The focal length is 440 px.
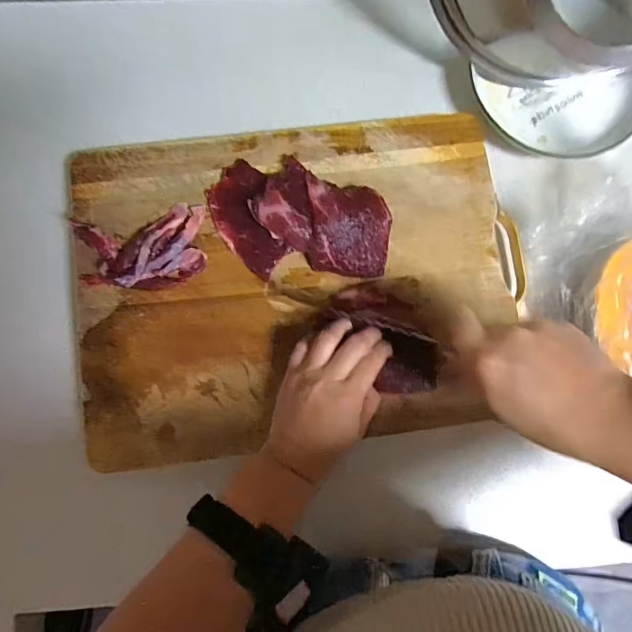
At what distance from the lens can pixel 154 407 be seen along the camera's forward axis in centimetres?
36.9

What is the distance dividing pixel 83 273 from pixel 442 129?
35.1 centimetres

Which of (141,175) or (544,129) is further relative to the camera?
(544,129)

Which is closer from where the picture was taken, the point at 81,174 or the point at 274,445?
the point at 274,445

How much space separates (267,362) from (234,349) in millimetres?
31

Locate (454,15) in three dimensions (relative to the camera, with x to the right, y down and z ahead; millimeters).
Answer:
(120, -260, 382)

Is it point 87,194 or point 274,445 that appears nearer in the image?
point 274,445

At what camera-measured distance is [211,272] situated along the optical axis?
0.39 metres

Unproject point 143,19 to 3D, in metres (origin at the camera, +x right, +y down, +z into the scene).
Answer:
(-0.191, -0.329, 0.490)

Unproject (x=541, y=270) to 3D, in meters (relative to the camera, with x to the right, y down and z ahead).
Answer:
(0.212, -0.043, 0.416)

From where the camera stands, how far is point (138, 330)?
38.1 centimetres

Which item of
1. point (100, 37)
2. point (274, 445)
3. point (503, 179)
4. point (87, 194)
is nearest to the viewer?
point (274, 445)

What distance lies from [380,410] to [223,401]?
13.5cm

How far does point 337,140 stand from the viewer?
0.41 metres

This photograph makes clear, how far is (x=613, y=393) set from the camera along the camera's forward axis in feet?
0.78

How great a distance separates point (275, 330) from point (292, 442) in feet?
0.33

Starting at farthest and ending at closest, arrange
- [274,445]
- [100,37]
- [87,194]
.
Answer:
[100,37]
[87,194]
[274,445]

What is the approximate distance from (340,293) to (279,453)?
0.14m

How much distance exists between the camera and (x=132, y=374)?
1.226ft

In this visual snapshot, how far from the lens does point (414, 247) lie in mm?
398

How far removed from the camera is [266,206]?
1.198ft

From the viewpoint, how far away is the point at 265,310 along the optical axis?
389 millimetres

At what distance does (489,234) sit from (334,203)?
0.15 meters
